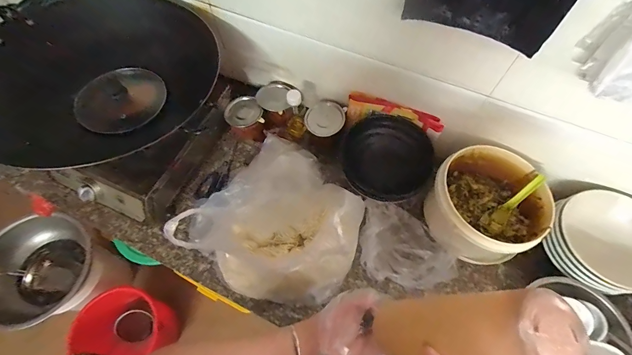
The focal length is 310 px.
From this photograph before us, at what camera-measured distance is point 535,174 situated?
60.9cm

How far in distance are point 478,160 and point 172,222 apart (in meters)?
0.582

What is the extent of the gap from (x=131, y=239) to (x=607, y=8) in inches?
35.83

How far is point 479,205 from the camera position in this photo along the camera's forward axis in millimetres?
628

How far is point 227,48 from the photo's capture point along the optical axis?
0.743 metres

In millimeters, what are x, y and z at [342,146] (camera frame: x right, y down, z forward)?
(59, -69, 696)

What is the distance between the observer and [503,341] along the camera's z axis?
0.778 feet

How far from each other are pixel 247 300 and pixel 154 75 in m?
0.523

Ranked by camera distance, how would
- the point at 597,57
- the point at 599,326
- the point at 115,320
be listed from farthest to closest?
the point at 115,320 → the point at 599,326 → the point at 597,57

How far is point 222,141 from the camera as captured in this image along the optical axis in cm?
76.5

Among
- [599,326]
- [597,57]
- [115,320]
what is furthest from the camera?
[115,320]

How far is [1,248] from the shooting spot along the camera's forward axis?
1148 millimetres

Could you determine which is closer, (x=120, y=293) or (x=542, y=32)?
(x=542, y=32)

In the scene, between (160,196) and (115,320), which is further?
(115,320)

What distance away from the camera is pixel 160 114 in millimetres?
669

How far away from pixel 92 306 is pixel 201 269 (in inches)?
31.82

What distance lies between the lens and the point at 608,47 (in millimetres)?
384

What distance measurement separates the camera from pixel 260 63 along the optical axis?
0.794m

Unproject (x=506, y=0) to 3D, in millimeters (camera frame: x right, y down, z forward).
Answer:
(253, -235, 411)

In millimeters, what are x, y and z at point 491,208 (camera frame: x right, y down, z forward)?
(355, 62, 626)

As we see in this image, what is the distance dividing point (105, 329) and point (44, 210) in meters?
0.513

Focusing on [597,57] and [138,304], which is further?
[138,304]

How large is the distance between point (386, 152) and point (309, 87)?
255mm
